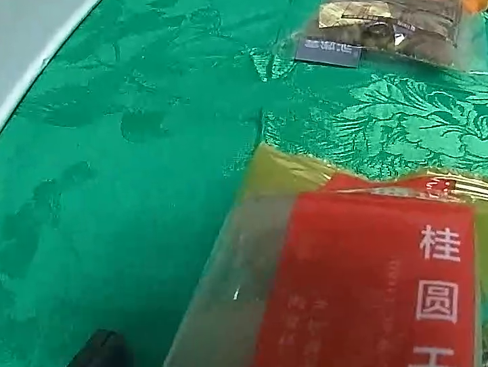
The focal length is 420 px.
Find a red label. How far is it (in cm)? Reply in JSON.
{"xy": [367, 330], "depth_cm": 6.3}
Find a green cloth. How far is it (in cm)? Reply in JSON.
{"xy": [119, 216], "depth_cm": 14.2}
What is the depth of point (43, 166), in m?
0.157
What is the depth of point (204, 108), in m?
0.175
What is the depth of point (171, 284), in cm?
12.6
